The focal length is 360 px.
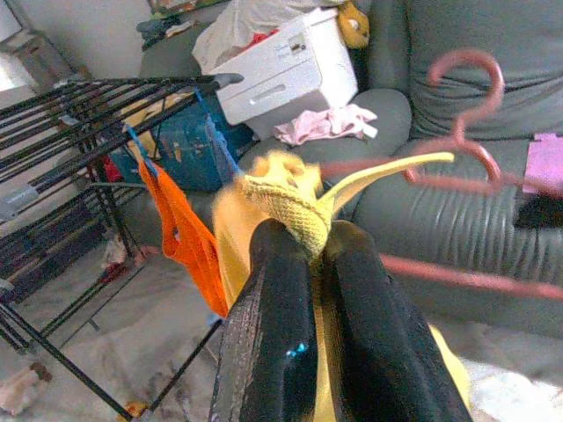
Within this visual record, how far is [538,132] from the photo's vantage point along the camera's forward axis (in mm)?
1113

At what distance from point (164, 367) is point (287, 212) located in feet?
4.309

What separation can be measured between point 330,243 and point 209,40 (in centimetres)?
150.1

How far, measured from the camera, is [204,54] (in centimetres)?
138.8

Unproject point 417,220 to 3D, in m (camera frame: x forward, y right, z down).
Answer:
(0.890, 0.336, 0.024)

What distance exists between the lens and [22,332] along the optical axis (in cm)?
144.8

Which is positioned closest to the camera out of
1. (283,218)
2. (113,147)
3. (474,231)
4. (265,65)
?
(283,218)

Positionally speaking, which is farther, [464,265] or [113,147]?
[464,265]

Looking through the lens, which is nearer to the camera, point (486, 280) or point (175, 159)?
point (486, 280)

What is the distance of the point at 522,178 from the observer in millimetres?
909

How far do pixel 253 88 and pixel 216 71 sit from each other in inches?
5.78

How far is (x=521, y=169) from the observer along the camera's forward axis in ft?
3.106

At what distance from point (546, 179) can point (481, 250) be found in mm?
272

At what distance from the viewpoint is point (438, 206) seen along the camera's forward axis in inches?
34.98

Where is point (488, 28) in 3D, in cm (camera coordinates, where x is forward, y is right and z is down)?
(107.3, 62.6, -55.6)

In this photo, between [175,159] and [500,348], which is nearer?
[500,348]

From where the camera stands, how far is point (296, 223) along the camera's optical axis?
77 millimetres

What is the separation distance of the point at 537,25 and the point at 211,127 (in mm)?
977

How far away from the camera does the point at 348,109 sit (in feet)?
3.533

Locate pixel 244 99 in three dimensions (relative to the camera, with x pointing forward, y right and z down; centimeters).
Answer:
(116.5, -12.6, -36.5)

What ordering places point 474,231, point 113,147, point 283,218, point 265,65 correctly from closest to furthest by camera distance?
point 283,218 < point 113,147 < point 474,231 < point 265,65

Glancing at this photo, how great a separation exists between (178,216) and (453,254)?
64.2cm

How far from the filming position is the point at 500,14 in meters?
1.038
